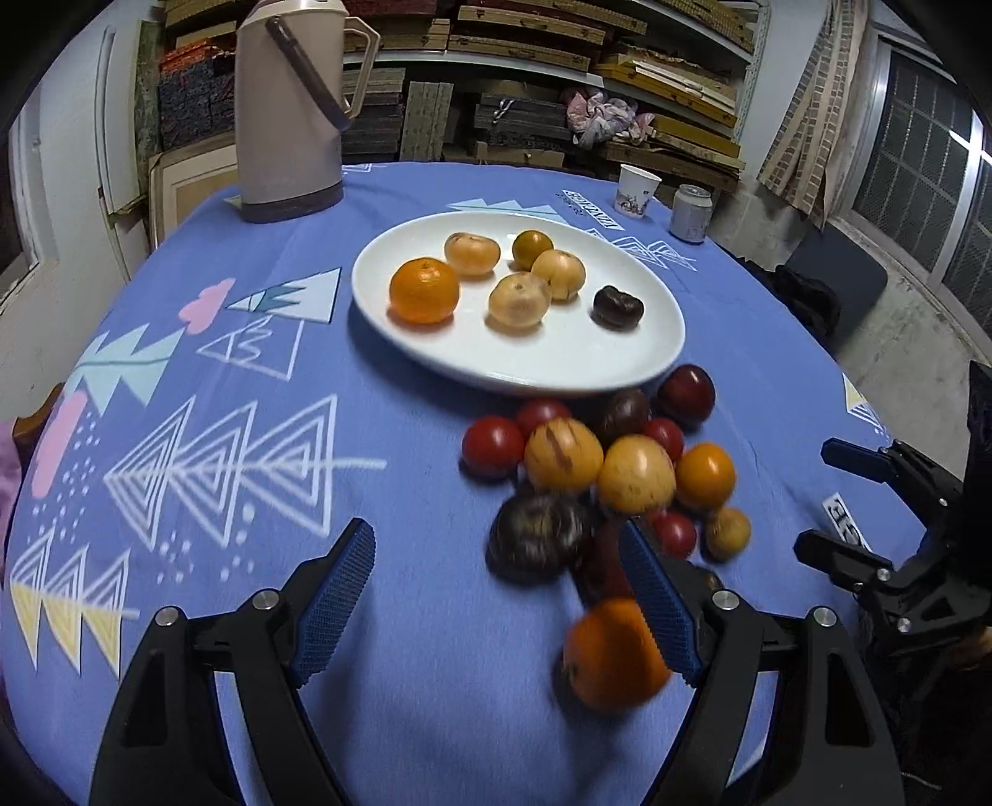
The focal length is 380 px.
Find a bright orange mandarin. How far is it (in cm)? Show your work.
Pixel: (423, 292)
Endpoints: (388, 290), (460, 294)
Span in pixels = √((460 - 388)² + (294 - 290)²) = 72 px
Real span ≈ 4.7 cm
Depth = focal length × real span / span in pixels = 380 × 4.7 / 72 = 24.8 cm
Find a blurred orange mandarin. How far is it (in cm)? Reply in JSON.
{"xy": [614, 658], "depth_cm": 10.6}
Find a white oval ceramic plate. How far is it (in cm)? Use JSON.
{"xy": [558, 366], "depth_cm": 25.1}
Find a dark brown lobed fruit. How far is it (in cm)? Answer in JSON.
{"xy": [617, 307], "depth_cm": 27.5}
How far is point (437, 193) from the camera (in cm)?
48.0
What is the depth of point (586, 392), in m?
0.197
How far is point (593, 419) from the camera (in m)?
0.200
